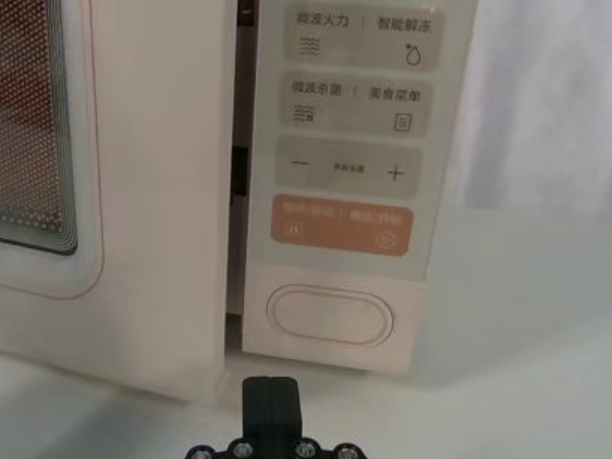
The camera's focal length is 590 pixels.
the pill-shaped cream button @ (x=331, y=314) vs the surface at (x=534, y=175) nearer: the pill-shaped cream button @ (x=331, y=314)
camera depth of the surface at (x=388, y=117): 9.1 inches
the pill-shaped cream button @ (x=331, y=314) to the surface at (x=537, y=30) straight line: 14.9 inches
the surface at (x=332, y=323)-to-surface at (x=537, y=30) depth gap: 9.8 inches
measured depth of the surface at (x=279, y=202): 9.9 inches
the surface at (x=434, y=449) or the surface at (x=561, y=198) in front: the surface at (x=434, y=449)
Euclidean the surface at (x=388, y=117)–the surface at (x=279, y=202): 2.3 inches
